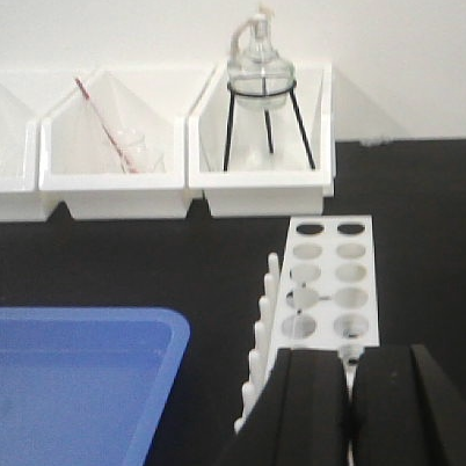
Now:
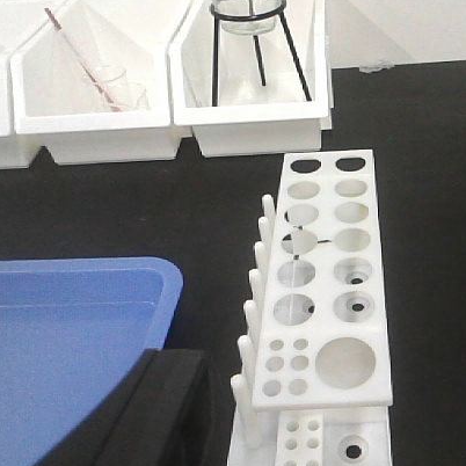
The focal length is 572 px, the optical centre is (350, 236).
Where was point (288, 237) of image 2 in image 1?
[291, 293]
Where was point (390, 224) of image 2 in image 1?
[385, 286]
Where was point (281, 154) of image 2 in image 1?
[286, 217]
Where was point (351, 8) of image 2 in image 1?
[355, 88]
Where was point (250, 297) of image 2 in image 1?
[254, 347]
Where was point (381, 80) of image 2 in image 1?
[381, 153]
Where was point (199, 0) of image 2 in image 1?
[217, 77]
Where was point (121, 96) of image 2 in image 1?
[138, 160]
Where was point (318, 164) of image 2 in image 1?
[321, 227]
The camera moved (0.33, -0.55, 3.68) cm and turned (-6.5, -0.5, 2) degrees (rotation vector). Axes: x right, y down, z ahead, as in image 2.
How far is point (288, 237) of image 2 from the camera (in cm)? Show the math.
Match in image 1: (291, 293)
Lens distortion: small
Corrected for the turn = (291, 293) rotated by (6.5, 0.5, -2) degrees = (297, 230)
Parallax in x = 297 − 288 = 9 px, too small to triangulate
Depth by eye ≈ 37.0 cm
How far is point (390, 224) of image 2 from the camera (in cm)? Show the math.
Match in image 1: (385, 286)
Lens distortion: small
Corrected for the turn = (385, 286) rotated by (6.5, 0.5, -2) degrees = (390, 220)
Parallax in y = 220 − 224 = -4 px, too small to triangulate
Depth by eye ≈ 52.9 cm
